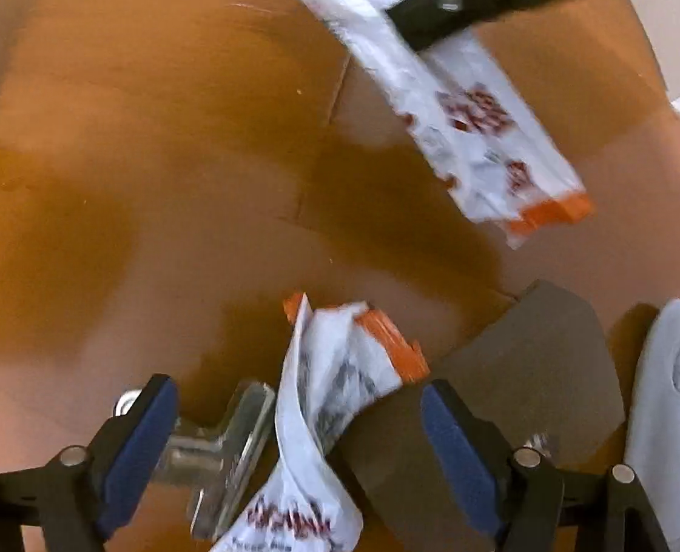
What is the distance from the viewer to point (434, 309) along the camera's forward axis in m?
0.156

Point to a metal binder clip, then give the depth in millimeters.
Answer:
[225, 449], 127 millimeters

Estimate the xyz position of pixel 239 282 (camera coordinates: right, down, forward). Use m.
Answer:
(-0.041, 0.002, 0.147)

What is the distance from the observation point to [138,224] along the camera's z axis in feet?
0.470

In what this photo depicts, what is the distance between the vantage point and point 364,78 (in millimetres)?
168

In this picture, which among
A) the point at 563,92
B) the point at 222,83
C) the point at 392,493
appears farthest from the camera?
the point at 563,92

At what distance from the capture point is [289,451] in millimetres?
109

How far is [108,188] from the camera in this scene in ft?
0.470

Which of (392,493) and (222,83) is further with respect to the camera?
(222,83)

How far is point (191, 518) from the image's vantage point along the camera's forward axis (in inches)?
4.85

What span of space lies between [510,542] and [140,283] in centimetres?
15.4

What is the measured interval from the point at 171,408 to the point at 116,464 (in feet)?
0.109

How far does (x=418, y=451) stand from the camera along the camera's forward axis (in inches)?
5.18

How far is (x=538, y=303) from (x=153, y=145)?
189mm

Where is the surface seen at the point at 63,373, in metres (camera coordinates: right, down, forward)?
(-0.122, 0.044, 0.128)

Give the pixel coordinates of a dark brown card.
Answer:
(498, 418)

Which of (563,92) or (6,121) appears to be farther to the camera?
(563,92)

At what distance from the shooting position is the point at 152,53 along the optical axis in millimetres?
155

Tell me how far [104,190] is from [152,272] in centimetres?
4.8
